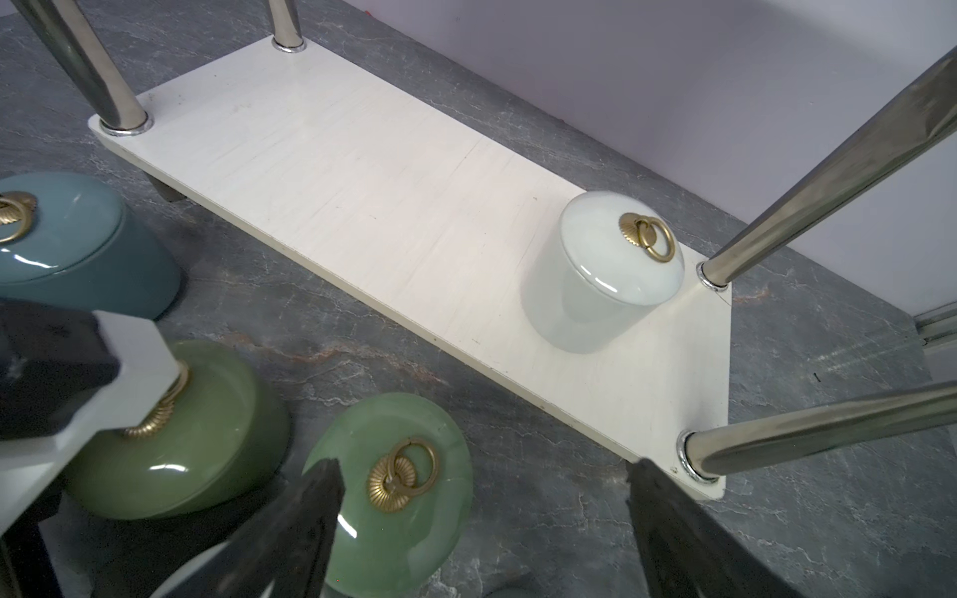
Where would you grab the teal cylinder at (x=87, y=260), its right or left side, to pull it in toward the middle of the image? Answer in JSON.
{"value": "right"}
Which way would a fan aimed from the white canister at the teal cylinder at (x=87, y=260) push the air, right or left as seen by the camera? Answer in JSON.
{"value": "left"}
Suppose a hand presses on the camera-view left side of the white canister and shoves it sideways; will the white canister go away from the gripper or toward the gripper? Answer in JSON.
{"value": "away from the gripper"}
